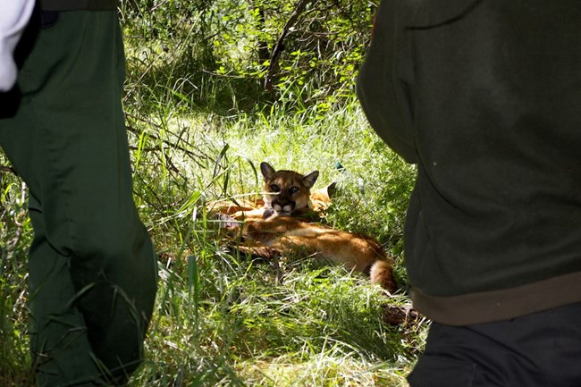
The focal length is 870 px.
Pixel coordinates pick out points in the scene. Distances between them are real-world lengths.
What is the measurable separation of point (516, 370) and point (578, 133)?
57 cm

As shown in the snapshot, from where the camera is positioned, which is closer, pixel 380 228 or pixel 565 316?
pixel 565 316

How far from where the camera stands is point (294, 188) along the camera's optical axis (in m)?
6.64

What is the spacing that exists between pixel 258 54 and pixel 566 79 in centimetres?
762

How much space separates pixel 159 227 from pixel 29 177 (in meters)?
1.86

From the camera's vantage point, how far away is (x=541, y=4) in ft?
6.66

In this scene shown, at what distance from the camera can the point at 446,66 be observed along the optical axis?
2051 mm

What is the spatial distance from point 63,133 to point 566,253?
137 centimetres

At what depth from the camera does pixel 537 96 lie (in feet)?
6.61

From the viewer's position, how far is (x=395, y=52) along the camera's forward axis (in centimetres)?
215

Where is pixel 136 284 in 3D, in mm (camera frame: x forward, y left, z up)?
(2562, 455, -269)

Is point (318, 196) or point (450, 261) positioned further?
point (318, 196)

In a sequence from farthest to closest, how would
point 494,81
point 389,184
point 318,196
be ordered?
point 318,196 → point 389,184 → point 494,81

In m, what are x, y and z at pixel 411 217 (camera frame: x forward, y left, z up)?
(2.33, -0.32, -0.06)

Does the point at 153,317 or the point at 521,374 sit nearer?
the point at 521,374

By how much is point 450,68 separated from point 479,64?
7 centimetres

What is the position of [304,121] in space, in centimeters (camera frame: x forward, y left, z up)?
(841, -13, 70)

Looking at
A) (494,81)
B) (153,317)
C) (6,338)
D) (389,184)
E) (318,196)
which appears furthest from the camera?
(318,196)

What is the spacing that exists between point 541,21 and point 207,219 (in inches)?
110

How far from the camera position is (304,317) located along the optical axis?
13.2 feet

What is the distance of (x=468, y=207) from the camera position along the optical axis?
80.7 inches

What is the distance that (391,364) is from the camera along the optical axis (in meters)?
3.68

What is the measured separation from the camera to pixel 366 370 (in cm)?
351
